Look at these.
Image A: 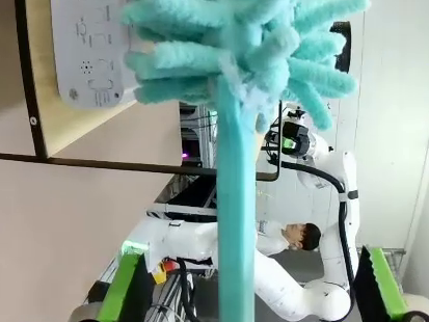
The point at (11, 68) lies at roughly 44.7 centimeters from the camera.
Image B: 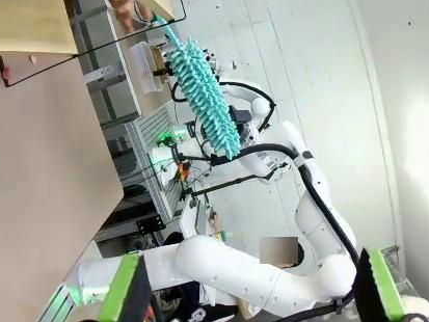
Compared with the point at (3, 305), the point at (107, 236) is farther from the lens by 165.1 centimeters.
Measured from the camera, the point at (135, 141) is 196.5 centimeters away.
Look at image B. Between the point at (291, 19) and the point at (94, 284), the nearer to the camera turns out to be the point at (94, 284).
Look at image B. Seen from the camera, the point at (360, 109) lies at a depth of 346.5 centimeters.
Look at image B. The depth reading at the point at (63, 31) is 55.8 centimeters.
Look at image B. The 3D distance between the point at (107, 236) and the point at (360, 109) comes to 263.2 centimeters.
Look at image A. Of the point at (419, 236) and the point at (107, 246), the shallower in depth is the point at (107, 246).
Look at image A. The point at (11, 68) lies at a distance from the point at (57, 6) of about 21.2 centimeters.
